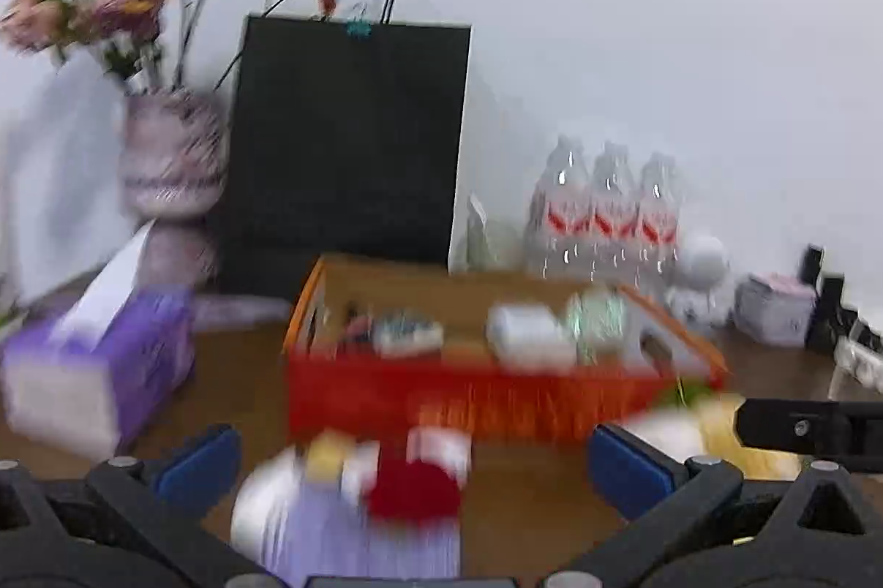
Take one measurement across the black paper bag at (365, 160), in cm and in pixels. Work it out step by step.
True size ≈ 24.7 cm
Endpoints: (230, 148), (457, 169)
Size in the image = sqrt((457 - 230)^2 + (169 - 148)^2) = 228 px
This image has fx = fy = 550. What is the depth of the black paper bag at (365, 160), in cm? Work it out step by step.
Distance = focal length * true size / size in the image = 550 * 24.7 / 228 = 59.6 cm
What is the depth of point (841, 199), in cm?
67.1
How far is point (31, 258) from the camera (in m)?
0.72
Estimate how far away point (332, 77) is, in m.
0.55
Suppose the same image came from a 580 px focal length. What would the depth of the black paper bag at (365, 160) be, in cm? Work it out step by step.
Distance = focal length * true size / size in the image = 580 * 24.7 / 228 = 62.8 cm
